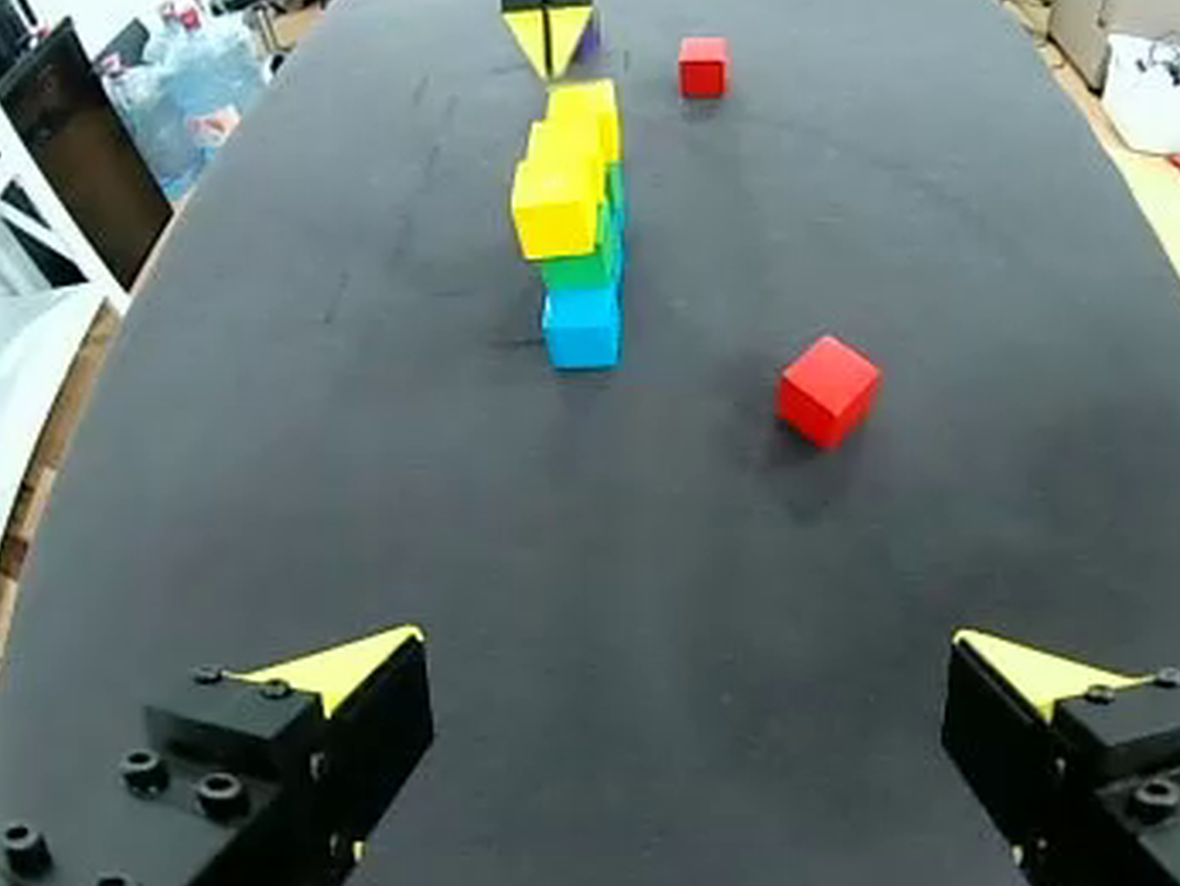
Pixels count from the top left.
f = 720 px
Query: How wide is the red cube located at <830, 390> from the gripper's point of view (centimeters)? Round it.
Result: 4
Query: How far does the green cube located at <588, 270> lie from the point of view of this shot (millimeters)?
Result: 312
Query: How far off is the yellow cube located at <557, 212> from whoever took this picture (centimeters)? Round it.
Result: 28
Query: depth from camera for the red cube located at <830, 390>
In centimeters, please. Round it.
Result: 29
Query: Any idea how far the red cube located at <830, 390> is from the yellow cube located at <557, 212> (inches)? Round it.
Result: 5
